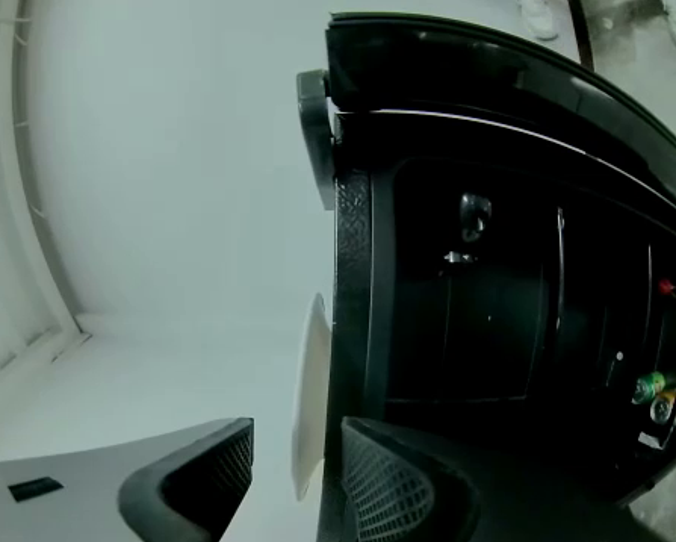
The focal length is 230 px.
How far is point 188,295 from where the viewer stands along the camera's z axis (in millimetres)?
900

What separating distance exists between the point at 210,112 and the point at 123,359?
4.226 ft

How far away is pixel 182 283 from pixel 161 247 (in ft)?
0.621

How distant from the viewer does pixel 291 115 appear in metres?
0.647

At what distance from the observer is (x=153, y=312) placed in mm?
943

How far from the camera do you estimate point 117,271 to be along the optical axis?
0.880 metres

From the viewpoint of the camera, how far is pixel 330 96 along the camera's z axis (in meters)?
0.108

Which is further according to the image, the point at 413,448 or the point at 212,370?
the point at 212,370

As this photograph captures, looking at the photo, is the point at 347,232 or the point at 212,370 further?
the point at 212,370

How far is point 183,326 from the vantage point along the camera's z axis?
95.6 centimetres

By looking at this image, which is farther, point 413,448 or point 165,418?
point 165,418

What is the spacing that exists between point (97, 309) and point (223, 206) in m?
1.211

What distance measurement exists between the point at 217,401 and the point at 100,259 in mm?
1031

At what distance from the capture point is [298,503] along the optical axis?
41.7 centimetres

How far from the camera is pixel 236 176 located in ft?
2.357

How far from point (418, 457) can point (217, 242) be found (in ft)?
2.976

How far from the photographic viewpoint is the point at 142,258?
2.784 ft

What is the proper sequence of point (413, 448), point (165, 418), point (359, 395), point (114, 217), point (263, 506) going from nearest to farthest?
point (413, 448), point (359, 395), point (263, 506), point (165, 418), point (114, 217)

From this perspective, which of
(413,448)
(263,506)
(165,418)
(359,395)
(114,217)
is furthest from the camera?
(114,217)

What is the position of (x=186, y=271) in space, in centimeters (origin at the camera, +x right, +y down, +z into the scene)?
(-64.7, -1.4, 85.8)

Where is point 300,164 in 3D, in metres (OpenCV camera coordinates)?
(-0.111, -0.340, 0.701)

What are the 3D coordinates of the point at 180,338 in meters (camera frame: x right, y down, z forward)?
(-0.832, 0.341, 0.997)

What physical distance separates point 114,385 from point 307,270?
3.611 ft
